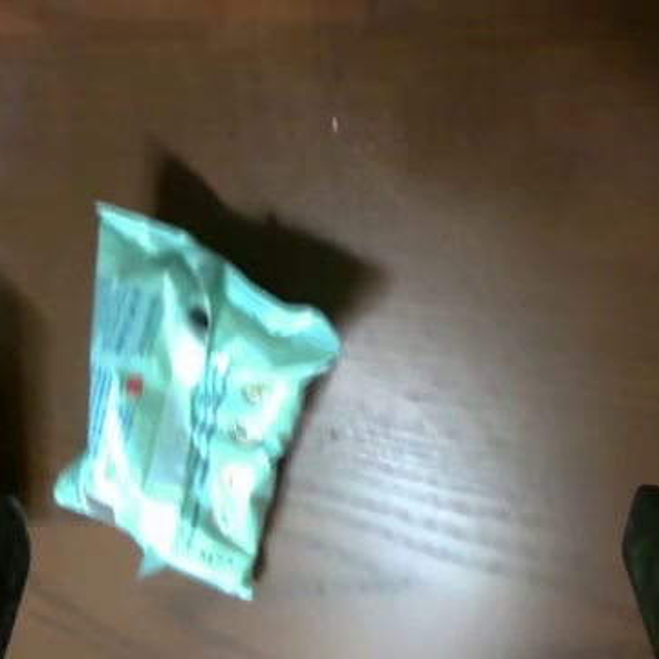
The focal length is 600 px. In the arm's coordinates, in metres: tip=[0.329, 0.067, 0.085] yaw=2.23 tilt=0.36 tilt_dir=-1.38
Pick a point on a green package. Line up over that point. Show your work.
Green package: at (207, 356)
Spot straight below the gripper: (417, 360)
Gap right in the image ≈ -0.058 m
Gap up in the image ≈ 0.004 m
Image right, in the arm's axes = (cos(yaw), sin(yaw)) = (cos(2.23), sin(2.23)) = (-0.612, 0.790)
Image up, in the arm's axes = (-sin(yaw), cos(yaw)) = (-0.790, -0.612)
Move = gap right × image right + gap up × image up = -0.058 × (-0.612, 0.790) + 0.004 × (-0.790, -0.612) = (0.032, -0.048) m
New position = tip + move = (0.329, 0.067) + (0.032, -0.048) = (0.361, 0.019) m
Length of the move = √(0.032² + (-0.048)²) = 0.058 m
Lined up already (within 0.02 m)? 0.058 ≥ 0.02, so no
